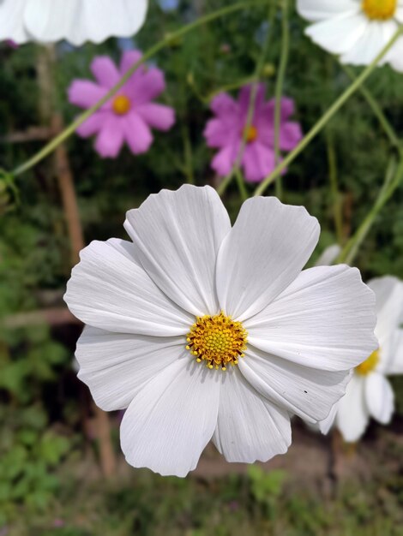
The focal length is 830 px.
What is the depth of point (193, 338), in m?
0.244
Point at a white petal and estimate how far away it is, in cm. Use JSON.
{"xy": [320, 319], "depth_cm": 23.4}
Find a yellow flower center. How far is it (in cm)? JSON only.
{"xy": [217, 341], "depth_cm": 23.9}
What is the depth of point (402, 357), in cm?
34.0
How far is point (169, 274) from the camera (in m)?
0.238
